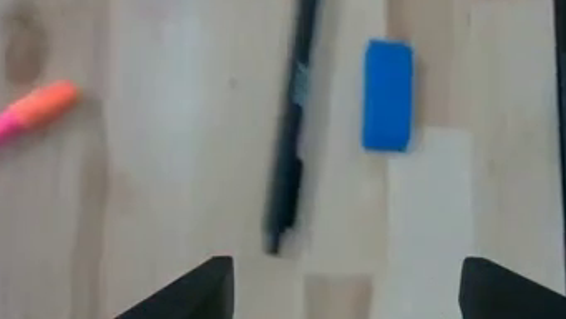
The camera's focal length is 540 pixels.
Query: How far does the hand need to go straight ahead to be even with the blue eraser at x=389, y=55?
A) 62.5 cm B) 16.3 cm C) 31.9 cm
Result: B
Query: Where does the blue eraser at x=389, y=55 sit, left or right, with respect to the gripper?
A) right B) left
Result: A
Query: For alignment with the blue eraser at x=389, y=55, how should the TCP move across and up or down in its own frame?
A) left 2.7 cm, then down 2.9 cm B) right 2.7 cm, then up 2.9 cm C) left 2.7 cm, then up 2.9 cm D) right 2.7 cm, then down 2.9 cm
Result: B
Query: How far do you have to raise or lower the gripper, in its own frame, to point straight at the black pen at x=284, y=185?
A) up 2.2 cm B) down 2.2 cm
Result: B
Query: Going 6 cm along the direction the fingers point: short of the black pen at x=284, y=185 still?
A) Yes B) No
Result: A
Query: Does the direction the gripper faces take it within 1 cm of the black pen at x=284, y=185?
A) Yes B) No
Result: B
